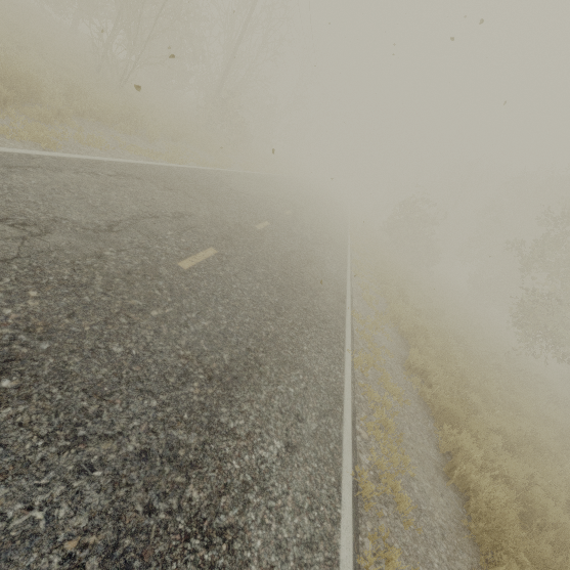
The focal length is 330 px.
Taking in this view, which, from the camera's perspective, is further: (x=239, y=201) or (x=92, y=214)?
(x=239, y=201)

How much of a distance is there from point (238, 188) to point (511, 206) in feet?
101

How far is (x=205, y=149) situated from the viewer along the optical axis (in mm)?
17819

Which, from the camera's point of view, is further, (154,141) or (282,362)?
(154,141)

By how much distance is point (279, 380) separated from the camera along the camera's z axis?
474 centimetres

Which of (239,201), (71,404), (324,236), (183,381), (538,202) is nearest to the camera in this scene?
(71,404)

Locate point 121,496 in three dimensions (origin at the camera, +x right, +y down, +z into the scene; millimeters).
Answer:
(-1222, 1592, 2445)

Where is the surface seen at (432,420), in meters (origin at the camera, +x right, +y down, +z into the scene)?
(3.27, 3.00, 6.96)

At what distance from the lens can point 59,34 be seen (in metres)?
20.3

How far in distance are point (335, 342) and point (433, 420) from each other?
111 inches

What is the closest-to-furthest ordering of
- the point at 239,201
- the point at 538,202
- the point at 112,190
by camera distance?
1. the point at 112,190
2. the point at 239,201
3. the point at 538,202

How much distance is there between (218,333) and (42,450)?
2.55 m

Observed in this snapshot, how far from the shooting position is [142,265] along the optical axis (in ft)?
16.9

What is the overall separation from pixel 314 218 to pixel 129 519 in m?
17.7

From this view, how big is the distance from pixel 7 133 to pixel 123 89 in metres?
12.5

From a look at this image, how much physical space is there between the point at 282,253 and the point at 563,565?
8.58m

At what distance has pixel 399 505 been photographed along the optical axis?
4202 millimetres

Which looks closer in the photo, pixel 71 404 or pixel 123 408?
pixel 71 404

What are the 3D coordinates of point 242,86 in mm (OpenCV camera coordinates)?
(-3229, -15169, 26082)

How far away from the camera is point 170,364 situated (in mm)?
3783

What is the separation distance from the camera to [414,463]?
5.29 m

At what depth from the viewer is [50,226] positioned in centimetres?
471

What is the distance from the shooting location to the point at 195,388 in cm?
371
